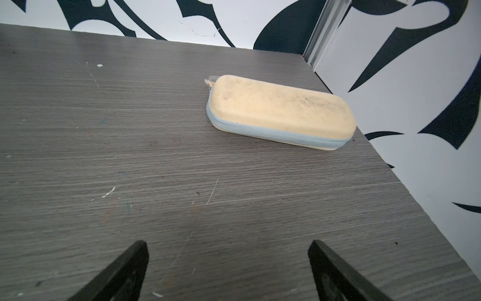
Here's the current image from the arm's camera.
Query: Teleop here, how wide is the beige pencil case so I can set the jaws? I need it in centimeters. Leave out the unit.
Result: 6.7
Query: Give me the range from the camera to the beige pencil case. I need it in centimeters. Leave out the unit.
Result: 19.0
Query: How long do you think the beige pencil case is? I need it in centimeters. Leave out the unit.
Result: 17.6
